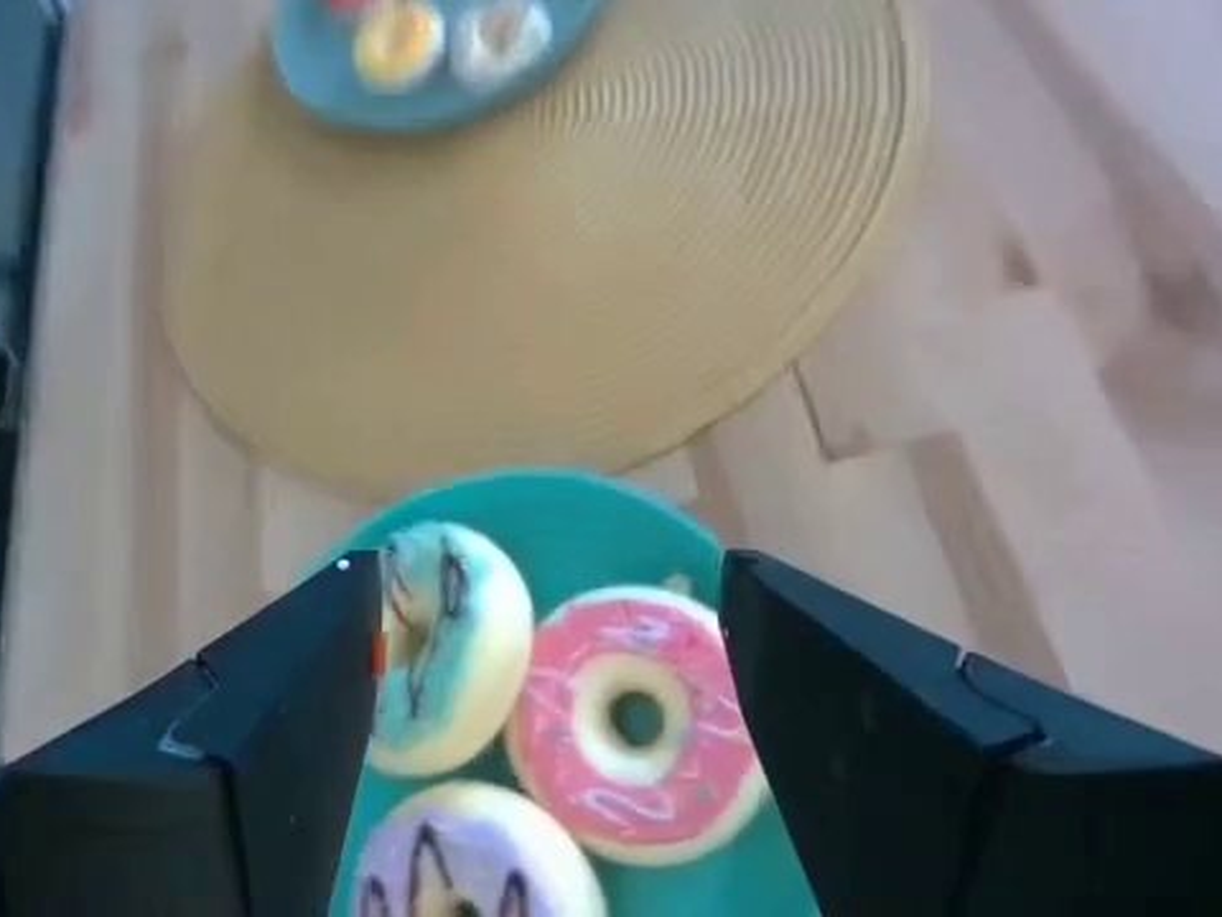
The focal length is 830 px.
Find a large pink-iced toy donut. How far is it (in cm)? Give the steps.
Pixel: (655, 798)
Endpoints: (584, 594), (666, 865)
Size in the image = √((666 − 584)² + (865 − 594)²) = 283 px
Actual size ≈ 8.1 cm
Depth = focal length × actual size / size in the image = 830 × 8.1 / 283 = 23.8 cm
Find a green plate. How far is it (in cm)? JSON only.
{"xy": [586, 533], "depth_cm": 29.3}
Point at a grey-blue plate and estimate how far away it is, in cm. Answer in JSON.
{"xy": [423, 115], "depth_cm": 38.5}
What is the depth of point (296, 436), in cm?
36.0
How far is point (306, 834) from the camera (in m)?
0.075
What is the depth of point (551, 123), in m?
0.376
